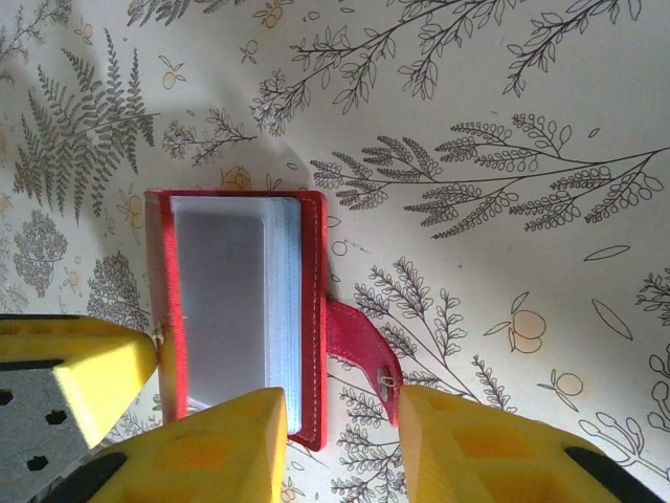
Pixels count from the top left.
Seen from the wrist camera, the card holder at (225, 304) is offset from the fingertips by four centimetres left.
Only counting the approach direction, the card holder at (225, 304) is forward of the fingertip plane by six centimetres.
